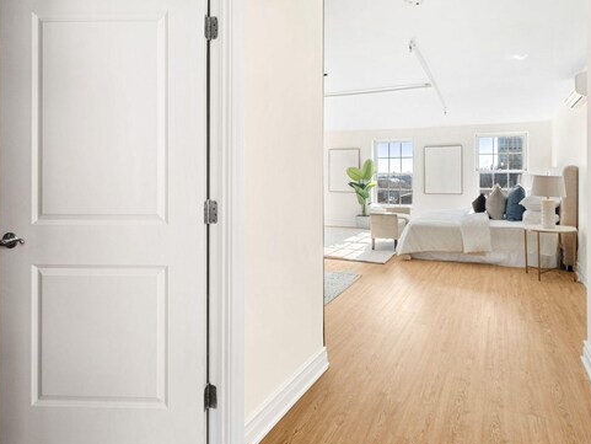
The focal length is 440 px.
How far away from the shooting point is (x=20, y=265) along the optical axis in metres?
1.69

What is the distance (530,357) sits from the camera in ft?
9.11

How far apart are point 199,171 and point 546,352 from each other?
255 cm

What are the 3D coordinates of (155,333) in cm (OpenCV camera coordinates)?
(-54, 43, 170)

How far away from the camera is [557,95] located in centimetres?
656

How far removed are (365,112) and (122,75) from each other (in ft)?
23.5

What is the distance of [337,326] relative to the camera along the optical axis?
3485 mm

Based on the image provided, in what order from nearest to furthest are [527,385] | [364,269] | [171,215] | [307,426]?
[171,215]
[307,426]
[527,385]
[364,269]

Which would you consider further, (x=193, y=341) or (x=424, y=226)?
(x=424, y=226)

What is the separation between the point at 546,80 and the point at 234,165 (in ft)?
18.5

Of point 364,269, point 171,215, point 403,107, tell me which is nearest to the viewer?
point 171,215

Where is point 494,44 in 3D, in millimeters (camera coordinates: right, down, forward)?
(2008, -1784, 4378)

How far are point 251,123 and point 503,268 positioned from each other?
4928 mm

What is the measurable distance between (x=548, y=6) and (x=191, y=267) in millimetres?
3529

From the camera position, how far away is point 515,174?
926 cm

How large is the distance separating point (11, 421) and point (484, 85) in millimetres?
6330

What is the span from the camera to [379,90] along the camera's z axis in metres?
6.47

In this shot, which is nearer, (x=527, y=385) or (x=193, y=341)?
(x=193, y=341)

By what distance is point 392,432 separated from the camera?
1.94 m

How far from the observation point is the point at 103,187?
1682 millimetres

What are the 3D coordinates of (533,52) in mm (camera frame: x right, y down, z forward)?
(2515, -1788, 4571)

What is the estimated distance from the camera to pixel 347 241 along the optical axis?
8132 millimetres

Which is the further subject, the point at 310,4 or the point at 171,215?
the point at 310,4
